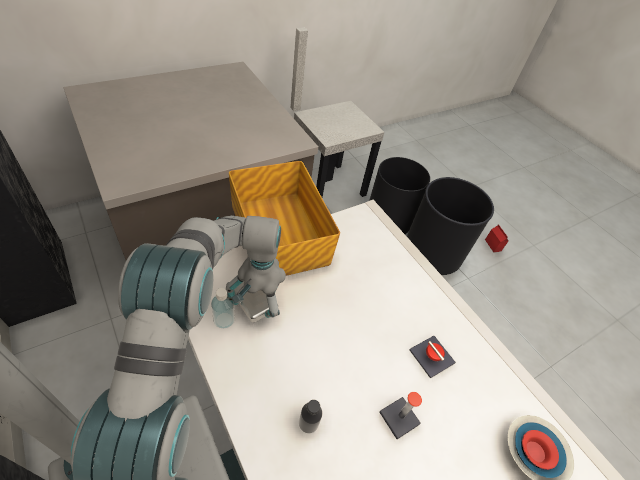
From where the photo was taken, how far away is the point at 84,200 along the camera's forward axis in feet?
7.856

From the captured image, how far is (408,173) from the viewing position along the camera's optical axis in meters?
2.471

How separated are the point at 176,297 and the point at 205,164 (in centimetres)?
117.0

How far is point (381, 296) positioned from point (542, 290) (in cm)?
154.2

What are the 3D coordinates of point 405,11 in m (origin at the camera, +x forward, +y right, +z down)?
(2.622, 0.551, -1.472)

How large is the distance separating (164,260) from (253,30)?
2.062 m

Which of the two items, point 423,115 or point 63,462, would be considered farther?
point 423,115

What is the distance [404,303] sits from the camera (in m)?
1.273

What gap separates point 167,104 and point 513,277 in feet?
6.820

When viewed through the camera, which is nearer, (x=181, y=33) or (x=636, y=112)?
(x=181, y=33)

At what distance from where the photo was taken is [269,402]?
1026mm

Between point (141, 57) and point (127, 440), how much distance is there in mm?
2035

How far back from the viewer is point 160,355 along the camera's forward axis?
475 millimetres

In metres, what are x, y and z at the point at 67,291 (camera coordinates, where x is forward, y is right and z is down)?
(1.869, -1.160, 0.237)

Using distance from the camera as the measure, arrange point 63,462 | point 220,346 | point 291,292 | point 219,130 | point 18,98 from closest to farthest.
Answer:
point 63,462 → point 220,346 → point 291,292 → point 219,130 → point 18,98

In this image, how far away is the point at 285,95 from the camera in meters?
2.602

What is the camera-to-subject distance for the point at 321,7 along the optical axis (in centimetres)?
230.5

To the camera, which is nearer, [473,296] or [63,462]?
[63,462]

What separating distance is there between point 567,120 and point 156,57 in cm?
343.5

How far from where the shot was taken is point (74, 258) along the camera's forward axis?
212.2 cm

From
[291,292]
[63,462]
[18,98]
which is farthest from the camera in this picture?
[18,98]

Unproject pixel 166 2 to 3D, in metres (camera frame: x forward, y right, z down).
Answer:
(1.892, -0.714, -1.104)

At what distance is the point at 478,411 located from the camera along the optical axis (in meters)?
1.075
